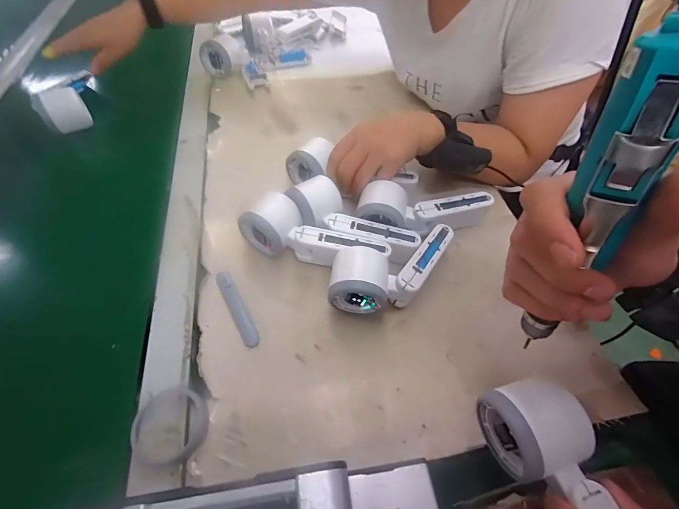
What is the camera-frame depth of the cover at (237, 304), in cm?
34.9
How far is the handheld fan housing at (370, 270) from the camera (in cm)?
34.9
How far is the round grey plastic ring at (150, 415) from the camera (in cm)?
27.4
